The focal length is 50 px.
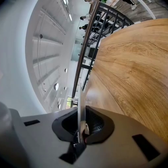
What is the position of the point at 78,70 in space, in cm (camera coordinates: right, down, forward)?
(-8.1, -21.6, 76.7)

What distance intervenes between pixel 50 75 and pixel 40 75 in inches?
39.94

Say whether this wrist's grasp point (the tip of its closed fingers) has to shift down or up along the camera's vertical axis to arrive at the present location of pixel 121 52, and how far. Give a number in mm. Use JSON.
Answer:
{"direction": "up", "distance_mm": 220}

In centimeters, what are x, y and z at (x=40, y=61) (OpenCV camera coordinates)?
(-250.2, -127.8, 216.1)

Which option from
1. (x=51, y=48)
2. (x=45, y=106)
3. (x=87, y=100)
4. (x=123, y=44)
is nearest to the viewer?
(x=123, y=44)

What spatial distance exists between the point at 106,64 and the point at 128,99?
0.284 meters

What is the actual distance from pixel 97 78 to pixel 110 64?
0.609 feet

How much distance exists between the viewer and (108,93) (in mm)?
271

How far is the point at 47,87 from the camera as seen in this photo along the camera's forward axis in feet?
10.575

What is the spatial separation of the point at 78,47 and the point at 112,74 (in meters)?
5.537

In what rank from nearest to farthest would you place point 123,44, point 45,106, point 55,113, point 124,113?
point 55,113, point 124,113, point 123,44, point 45,106

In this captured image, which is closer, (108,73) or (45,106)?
(108,73)

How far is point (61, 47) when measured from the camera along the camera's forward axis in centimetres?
378.5

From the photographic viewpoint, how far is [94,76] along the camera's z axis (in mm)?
557

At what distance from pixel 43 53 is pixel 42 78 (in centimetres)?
159.4

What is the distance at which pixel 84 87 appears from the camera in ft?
3.353

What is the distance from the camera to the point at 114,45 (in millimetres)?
256

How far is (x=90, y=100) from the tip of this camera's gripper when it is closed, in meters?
0.433

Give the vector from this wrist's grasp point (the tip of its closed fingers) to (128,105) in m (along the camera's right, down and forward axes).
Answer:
(0.170, 0.030, 0.033)

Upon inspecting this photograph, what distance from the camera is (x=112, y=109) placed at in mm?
214

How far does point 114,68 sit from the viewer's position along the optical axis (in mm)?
252

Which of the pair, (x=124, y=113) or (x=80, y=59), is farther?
(x=80, y=59)

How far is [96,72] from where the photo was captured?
1.731 ft

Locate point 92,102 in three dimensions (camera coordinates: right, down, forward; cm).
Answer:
(7.9, 18.7, 47.2)

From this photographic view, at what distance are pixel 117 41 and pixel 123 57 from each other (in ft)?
0.470

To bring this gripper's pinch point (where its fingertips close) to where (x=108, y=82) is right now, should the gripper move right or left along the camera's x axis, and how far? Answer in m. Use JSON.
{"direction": "right", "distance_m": 0.161}

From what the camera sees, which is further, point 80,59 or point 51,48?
point 51,48
